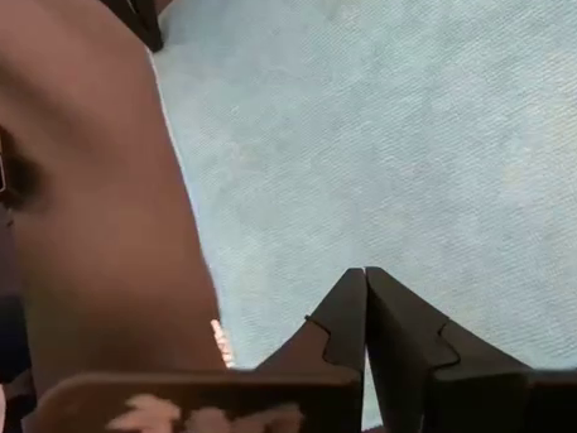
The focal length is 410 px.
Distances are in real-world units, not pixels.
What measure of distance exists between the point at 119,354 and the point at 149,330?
3.5 centimetres

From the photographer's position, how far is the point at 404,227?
7.48 inches

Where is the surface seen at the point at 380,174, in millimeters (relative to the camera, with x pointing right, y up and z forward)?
(46, 21, 199)

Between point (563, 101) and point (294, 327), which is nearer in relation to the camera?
point (563, 101)

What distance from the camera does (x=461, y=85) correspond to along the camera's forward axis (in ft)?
0.594

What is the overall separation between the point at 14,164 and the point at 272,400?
0.440m

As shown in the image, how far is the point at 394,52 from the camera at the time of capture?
200mm

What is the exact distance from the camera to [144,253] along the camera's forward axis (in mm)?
288

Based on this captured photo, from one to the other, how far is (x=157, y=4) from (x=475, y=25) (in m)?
0.228

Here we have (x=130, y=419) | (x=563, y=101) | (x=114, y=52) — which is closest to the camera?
(x=130, y=419)

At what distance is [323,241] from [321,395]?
0.585 feet

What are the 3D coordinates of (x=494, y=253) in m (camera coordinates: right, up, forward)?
(0.088, -0.016, 0.167)

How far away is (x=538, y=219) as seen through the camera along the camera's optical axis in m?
0.159

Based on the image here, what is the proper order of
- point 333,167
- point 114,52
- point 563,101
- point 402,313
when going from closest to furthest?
point 402,313 → point 563,101 → point 333,167 → point 114,52

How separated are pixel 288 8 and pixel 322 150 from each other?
3.59 inches

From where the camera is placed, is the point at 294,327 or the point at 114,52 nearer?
the point at 294,327

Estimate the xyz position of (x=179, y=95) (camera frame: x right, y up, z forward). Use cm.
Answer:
(-7.3, 8.2, 28.3)

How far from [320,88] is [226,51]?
0.256ft

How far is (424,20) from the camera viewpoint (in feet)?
0.634

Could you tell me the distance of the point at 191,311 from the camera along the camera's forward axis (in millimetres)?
260

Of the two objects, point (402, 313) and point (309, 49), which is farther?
point (309, 49)

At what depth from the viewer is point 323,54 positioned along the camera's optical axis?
0.223 meters

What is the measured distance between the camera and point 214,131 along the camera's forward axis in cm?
26.3
